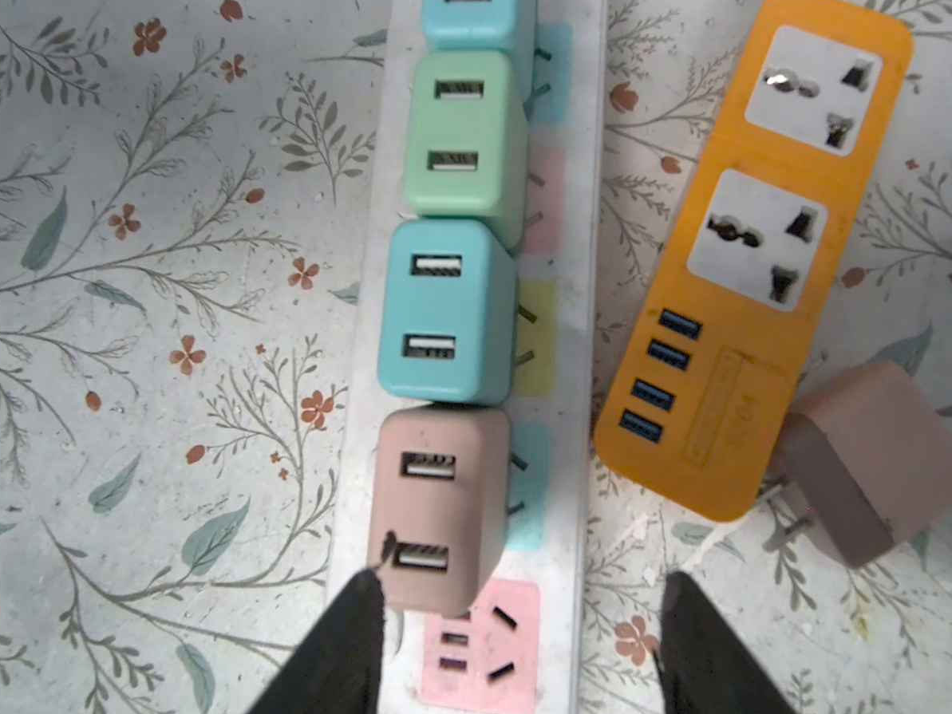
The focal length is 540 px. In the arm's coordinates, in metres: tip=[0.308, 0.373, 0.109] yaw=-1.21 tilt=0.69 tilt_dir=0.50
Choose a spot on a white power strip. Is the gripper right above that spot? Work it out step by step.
White power strip: at (576, 292)
Where the gripper would land: (553, 534)
Offset right in the picture ≈ 0.007 m
Offset up in the picture ≈ 0.068 m
Picture right, in the arm's axes = (cos(yaw), sin(yaw)) = (cos(-1.21), sin(-1.21)) = (0.353, -0.936)
Picture up, in the arm's axes = (-sin(yaw), cos(yaw)) = (0.936, 0.353)
Move = offset right × picture right + offset up × picture up = 0.007 × (0.353, -0.936) + 0.068 × (0.936, 0.353) = (0.066, 0.017) m
Target = tip + move = (0.308, 0.373) + (0.066, 0.017) = (0.374, 0.390) m
Length of the move = √(0.066² + 0.017²) = 0.068 m
Lined up (within 0.02 m)? 0.068 ≥ 0.02, so no
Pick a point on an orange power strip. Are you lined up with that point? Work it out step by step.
Orange power strip: at (752, 242)
Where the gripper would land: (553, 534)
Offset right in the picture ≈ 0.064 m
Offset up in the picture ≈ 0.084 m
Picture right, in the arm's axes = (cos(yaw), sin(yaw)) = (cos(-1.21), sin(-1.21)) = (0.353, -0.936)
Picture up, in the arm's axes = (-sin(yaw), cos(yaw)) = (0.936, 0.353)
Move = offset right × picture right + offset up × picture up = 0.064 × (0.353, -0.936) + 0.084 × (0.936, 0.353) = (0.101, -0.030) m
Target = tip + move = (0.308, 0.373) + (0.101, -0.030) = (0.409, 0.343) m
Length of the move = √(0.101² + (-0.030)²) = 0.105 m
Lined up (within 0.02 m)? 0.105 ≥ 0.02, so no
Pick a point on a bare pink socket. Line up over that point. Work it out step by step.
Bare pink socket: at (480, 648)
Where the gripper would land: (553, 534)
Offset right in the picture ≈ -0.022 m
Offset up in the picture ≈ -0.030 m
Picture right, in the arm's axes = (cos(yaw), sin(yaw)) = (cos(-1.21), sin(-1.21)) = (0.353, -0.936)
Picture up, in the arm's axes = (-sin(yaw), cos(yaw)) = (0.936, 0.353)
Move = offset right × picture right + offset up × picture up = -0.022 × (0.353, -0.936) + (-0.030) × (0.936, 0.353) = (-0.036, 0.010) m
Target = tip + move = (0.308, 0.373) + (-0.036, 0.010) = (0.272, 0.383) m
Length of the move = √((-0.036)² + 0.010²) = 0.037 m
Lined up to begin with (within 0.02 m)? 0.037 ≥ 0.02, so no
